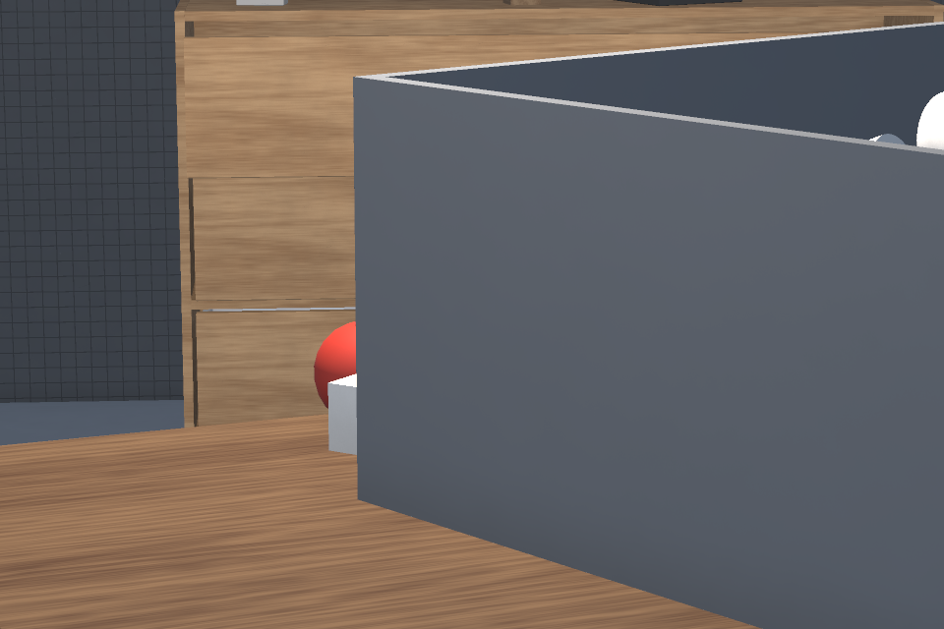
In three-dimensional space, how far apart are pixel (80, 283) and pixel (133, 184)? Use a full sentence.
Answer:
In the real scene, pixel (80, 283) and pixel (133, 184) are separated by 0.19 m, point to point.
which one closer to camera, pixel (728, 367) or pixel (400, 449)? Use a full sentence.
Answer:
Between pixel (728, 367) and pixel (400, 449), the lens is nearest to pixel (728, 367).
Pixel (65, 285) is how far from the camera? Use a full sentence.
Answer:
The depth at pixel (65, 285) is 4.59 m.
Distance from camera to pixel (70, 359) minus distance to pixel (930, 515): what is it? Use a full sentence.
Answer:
Taking pixel (930, 515) as the reference, pixel (70, 359) is farther away by 3.50 m.
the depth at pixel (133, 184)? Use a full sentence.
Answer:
The camera sees pixel (133, 184) at a depth of 4.56 m.
